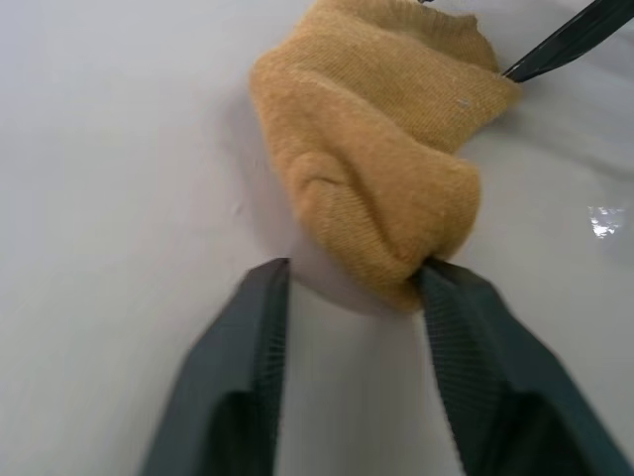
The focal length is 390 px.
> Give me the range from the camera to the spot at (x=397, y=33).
147 millimeters
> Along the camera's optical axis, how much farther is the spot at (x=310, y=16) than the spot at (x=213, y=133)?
21 millimeters
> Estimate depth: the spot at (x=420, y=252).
93 millimeters
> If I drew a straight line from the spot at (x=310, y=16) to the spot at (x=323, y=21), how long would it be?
8 millimeters
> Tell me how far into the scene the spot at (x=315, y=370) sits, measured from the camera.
91 millimeters
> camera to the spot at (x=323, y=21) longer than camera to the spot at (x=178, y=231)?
Yes
